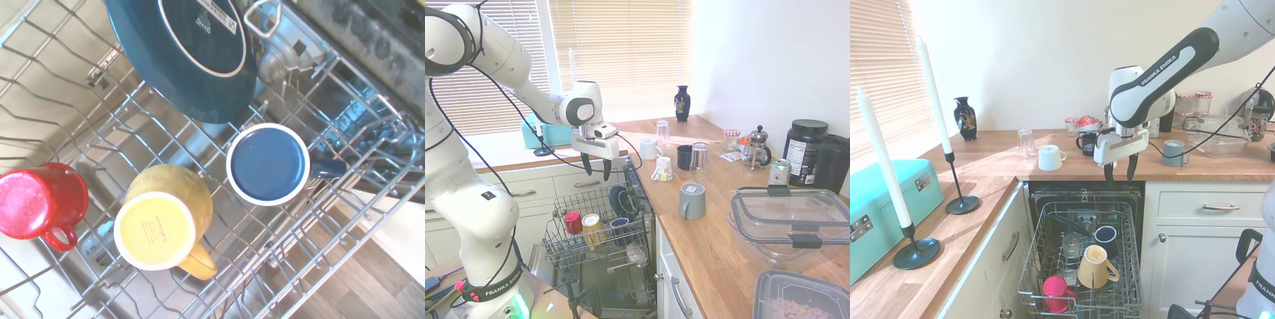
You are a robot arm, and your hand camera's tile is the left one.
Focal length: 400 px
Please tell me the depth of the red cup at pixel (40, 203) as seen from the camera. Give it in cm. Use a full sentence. The distance between the lens and the red cup at pixel (40, 203) is 43.9 centimeters.
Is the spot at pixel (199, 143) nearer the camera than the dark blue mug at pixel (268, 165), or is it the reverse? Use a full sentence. When the spot at pixel (199, 143) and the dark blue mug at pixel (268, 165) are compared by distance to the camera, the closer is the dark blue mug at pixel (268, 165).
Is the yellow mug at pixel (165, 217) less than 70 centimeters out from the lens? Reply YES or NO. YES
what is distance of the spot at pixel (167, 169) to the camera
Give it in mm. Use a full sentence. The distance from the camera to the spot at pixel (167, 169) is 467 millimeters.
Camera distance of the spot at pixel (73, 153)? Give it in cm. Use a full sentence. Seen from the camera, the spot at pixel (73, 153) lies at a depth of 53.4 centimeters.
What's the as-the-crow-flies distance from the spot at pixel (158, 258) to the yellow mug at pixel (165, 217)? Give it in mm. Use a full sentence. The distance separating the spot at pixel (158, 258) and the yellow mug at pixel (165, 217) is roughly 41 millimeters.
